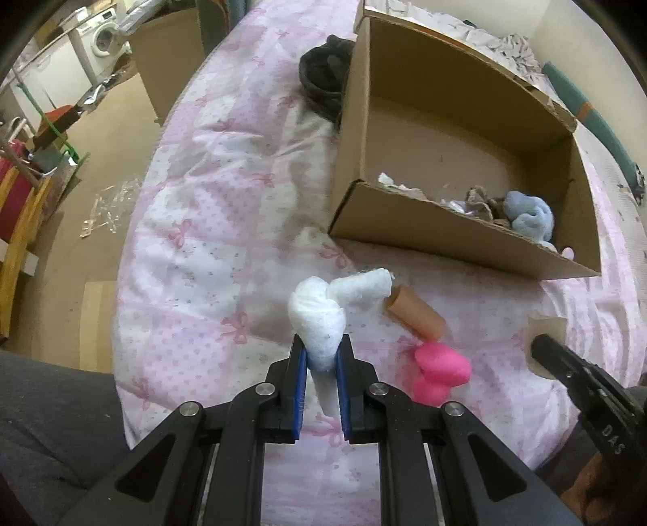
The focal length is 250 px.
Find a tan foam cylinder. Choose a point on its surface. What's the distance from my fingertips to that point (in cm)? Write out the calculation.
Where the fingertips would meet: pixel (320, 340), depth ≈ 13.1 cm
Tan foam cylinder: pixel (416, 316), depth ≈ 16.9 cm
Forward = object depth − fingertip depth = 16.9 − 13.1 = 3.8 cm
Right of the fingertips ≈ 6.9 cm
Down from the fingertips ≈ -0.5 cm
Total distance = √(forward² + right² + down²) = √(3.8² + 6.9² + (-0.5)²) = 7.9 cm
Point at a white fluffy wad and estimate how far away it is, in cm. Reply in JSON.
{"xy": [318, 319], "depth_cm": 10.4}
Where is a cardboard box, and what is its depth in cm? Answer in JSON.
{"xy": [457, 239], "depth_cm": 14.3}
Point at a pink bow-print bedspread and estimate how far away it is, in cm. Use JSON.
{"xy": [210, 226], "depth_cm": 17.9}
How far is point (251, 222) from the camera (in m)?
0.18
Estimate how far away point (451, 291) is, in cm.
18.7
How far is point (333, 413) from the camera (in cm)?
10.7
